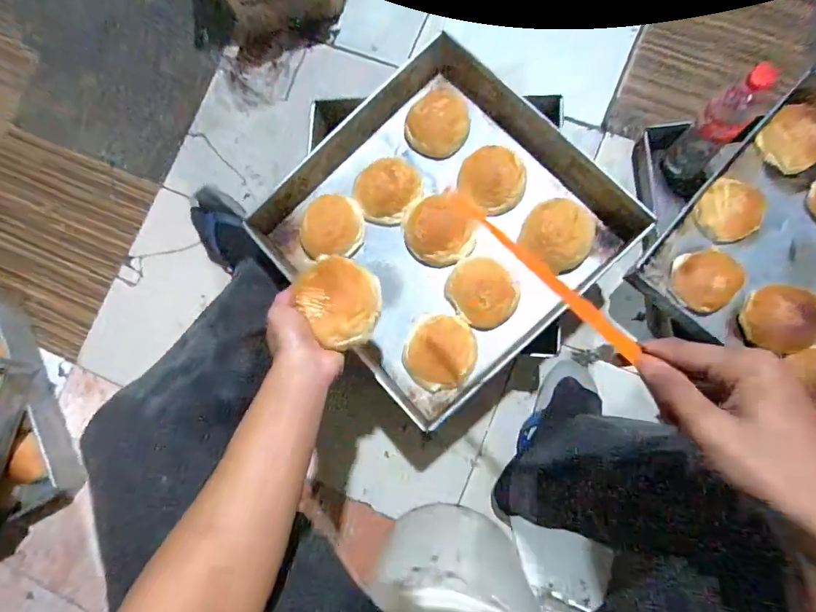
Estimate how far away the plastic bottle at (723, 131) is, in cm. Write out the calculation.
Edge pixels: (772, 63), (668, 187)
Real span ≈ 25.3 cm
Apparent span = √((772 - 668)² + (187 - 63)²) = 162 px
Focal length ≈ 440 px
Depth = focal length × real span / apparent span = 440 × 25.3 / 162 = 68.7 cm
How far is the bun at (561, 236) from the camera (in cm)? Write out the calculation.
Edge pixels: (532, 209), (588, 256)
Real span ≈ 10.4 cm
Apparent span = √((588 - 532)² + (256 - 209)²) = 73 px
Depth = focal length × real span / apparent span = 440 × 10.4 / 73 = 62.7 cm
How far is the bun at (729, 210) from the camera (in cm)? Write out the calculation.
Edge pixels: (692, 211), (765, 211)
Real span ≈ 11.7 cm
Apparent span = 765 - 692 = 73 px
Depth = focal length × real span / apparent span = 440 × 11.7 / 73 = 70.5 cm
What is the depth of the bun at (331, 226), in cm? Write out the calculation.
Edge pixels: (331, 193), (331, 255)
Real span ≈ 9.3 cm
Apparent span = 255 - 193 = 62 px
Depth = focal length × real span / apparent span = 440 × 9.3 / 62 = 66.0 cm
